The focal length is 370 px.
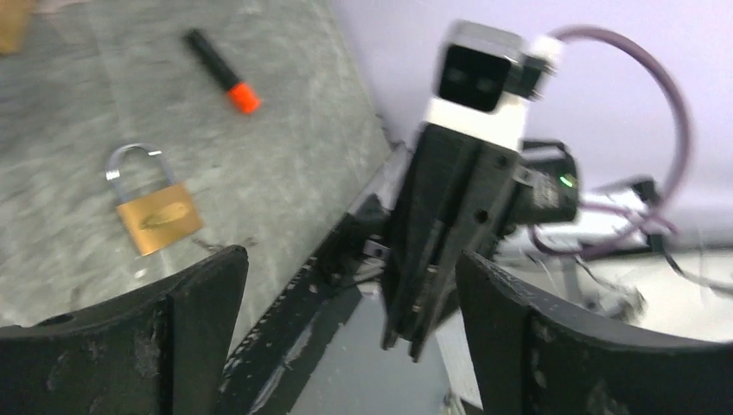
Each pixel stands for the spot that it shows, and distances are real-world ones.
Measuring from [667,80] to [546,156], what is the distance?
1.432ft

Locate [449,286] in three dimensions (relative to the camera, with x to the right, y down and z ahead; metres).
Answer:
(0.040, 0.037, 0.180)

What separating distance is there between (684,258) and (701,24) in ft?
1.319

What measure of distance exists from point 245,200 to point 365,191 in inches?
10.20

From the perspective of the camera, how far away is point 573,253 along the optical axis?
482 mm

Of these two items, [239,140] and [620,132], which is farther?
[620,132]

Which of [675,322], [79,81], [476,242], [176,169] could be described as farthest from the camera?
[675,322]

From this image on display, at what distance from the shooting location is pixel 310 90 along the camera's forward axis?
58.0cm

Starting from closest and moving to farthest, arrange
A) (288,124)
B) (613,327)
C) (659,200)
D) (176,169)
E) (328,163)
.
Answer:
(613,327)
(176,169)
(659,200)
(288,124)
(328,163)

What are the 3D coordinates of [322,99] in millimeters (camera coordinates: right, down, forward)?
(-69, -177, 601)

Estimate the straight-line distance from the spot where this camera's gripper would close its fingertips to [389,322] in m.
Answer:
0.041

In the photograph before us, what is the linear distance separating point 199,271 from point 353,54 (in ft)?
2.185

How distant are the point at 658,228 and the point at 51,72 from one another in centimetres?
62.3

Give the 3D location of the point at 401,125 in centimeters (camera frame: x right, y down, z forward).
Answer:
(7.6, -17.8, 79.1)

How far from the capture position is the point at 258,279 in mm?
453

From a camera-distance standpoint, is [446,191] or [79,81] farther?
[79,81]

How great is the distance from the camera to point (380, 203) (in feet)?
2.276

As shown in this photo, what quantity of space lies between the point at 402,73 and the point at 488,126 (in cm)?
55.1

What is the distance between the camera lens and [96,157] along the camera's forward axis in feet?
1.071

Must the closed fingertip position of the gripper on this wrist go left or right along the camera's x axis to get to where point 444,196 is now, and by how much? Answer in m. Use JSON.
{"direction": "right", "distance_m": 0.049}

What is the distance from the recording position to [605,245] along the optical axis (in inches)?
16.68

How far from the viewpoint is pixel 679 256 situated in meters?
0.679

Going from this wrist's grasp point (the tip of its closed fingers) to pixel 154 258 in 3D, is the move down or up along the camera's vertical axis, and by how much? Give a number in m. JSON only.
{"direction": "down", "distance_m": 0.030}

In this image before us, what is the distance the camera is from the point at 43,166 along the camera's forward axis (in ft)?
0.970

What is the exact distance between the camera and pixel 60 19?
317mm

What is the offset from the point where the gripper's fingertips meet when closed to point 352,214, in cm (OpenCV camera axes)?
(-1.6, -0.9, 47.8)

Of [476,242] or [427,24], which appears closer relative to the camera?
[476,242]
